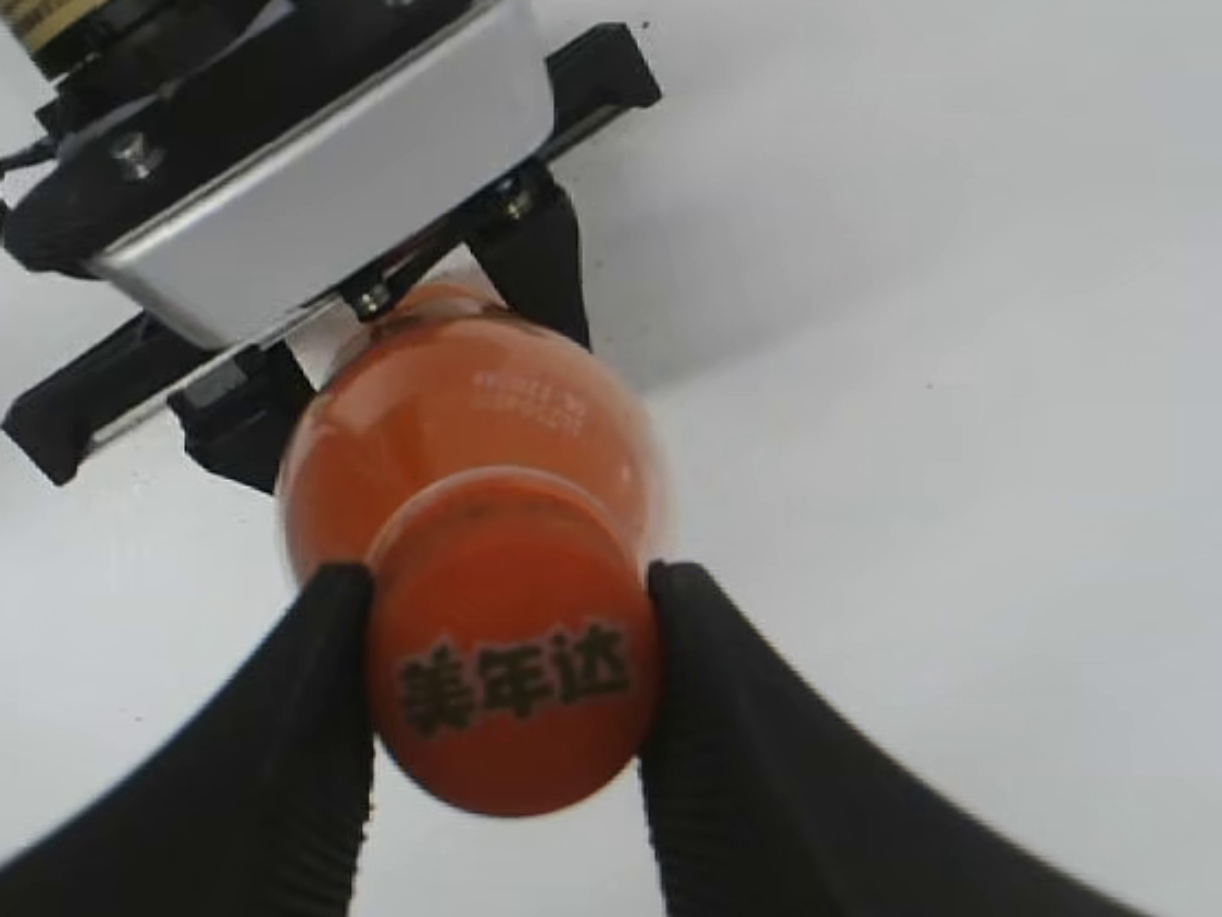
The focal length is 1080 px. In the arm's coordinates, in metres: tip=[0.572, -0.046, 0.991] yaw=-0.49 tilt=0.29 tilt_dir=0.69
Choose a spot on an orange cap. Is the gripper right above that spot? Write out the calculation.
Orange cap: at (513, 691)
Spot straight below the gripper: (513, 644)
Offset right in the picture ≈ -0.003 m
Offset up in the picture ≈ 0.004 m
Picture right, in the arm's axes = (cos(yaw), sin(yaw)) = (cos(-0.49), sin(-0.49)) = (0.882, -0.471)
Picture up, in the arm's axes = (-sin(yaw), cos(yaw)) = (0.471, 0.882)
Move = offset right * picture right + offset up * picture up = -0.003 * (0.882, -0.471) + 0.004 * (0.471, 0.882) = (-0.001, 0.005) m
Target = tip + move = (0.572, -0.046) + (-0.001, 0.005) = (0.571, -0.041) m
Length of the move = sqrt((-0.001)^2 + 0.005^2) = 0.005 m
Lined up (within 0.02 m)? 0.005 < 0.02, so yes
